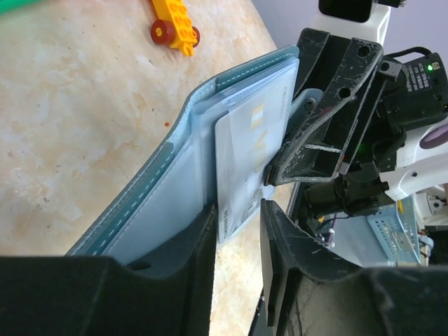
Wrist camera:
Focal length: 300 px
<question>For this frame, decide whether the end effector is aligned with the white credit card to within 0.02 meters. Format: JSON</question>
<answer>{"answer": false}</answer>
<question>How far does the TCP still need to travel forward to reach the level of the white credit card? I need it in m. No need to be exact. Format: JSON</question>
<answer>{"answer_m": 0.02}</answer>
